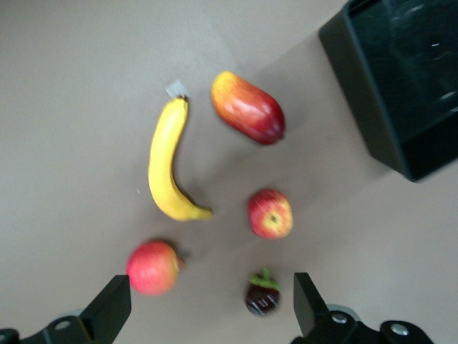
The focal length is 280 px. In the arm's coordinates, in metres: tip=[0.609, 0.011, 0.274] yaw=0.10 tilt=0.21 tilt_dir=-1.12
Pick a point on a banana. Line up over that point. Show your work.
Banana: at (169, 198)
Spot straight below the gripper: (210, 164)
Error right in the picture ≈ -0.062 m
Error up in the picture ≈ -0.039 m
Picture right, in the arm's axes = (cos(yaw), sin(yaw)) = (cos(0.10), sin(0.10)) = (0.995, 0.100)
Picture up, in the arm's axes = (-sin(yaw), cos(yaw)) = (-0.100, 0.995)
Move = error right × picture right + error up × picture up = -0.062 × (0.995, 0.100) + (-0.039) × (-0.100, 0.995) = (-0.058, -0.045) m
Target = tip + move = (0.609, 0.011) + (-0.058, -0.045) = (0.551, -0.034) m
Length of the move = √((-0.058)² + (-0.045)²) = 0.073 m
Already lined up (within 0.02 m)? 0.073 ≥ 0.02, so no
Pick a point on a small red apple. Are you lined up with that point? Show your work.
Small red apple: at (269, 207)
Spot straight below the gripper: (210, 164)
Error right in the picture ≈ 0.081 m
Error up in the picture ≈ -0.052 m
Picture right, in the arm's axes = (cos(yaw), sin(yaw)) = (cos(0.10), sin(0.10)) = (0.995, 0.100)
Picture up, in the arm's axes = (-sin(yaw), cos(yaw)) = (-0.100, 0.995)
Move = error right × picture right + error up × picture up = 0.081 × (0.995, 0.100) + (-0.052) × (-0.100, 0.995) = (0.086, -0.044) m
Target = tip + move = (0.609, 0.011) + (0.086, -0.044) = (0.695, -0.033) m
Length of the move = √(0.086² + (-0.044)²) = 0.097 m
Lined up (within 0.02 m)? 0.097 ≥ 0.02, so no
